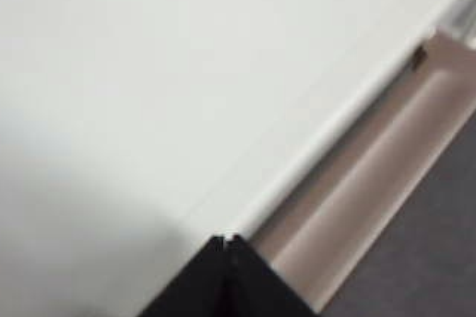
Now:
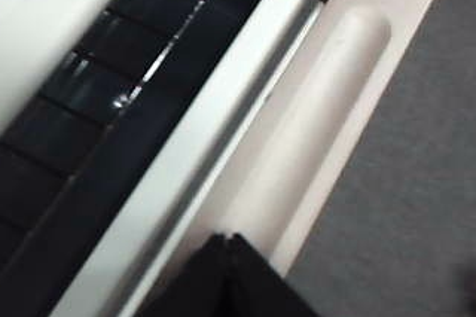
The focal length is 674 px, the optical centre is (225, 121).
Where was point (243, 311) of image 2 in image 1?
on the gripper
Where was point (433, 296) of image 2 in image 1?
out of view
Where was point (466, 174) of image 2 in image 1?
out of view
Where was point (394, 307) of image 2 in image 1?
out of view
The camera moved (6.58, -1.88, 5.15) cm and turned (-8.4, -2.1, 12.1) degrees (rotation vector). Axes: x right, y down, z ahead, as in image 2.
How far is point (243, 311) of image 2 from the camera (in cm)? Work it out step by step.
In image 1: it moves with the camera, so can't triangulate
Depth ≈ 10.0 cm
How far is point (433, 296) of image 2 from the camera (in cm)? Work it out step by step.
In image 1: out of view, so can't triangulate
Depth ≈ 29.5 cm
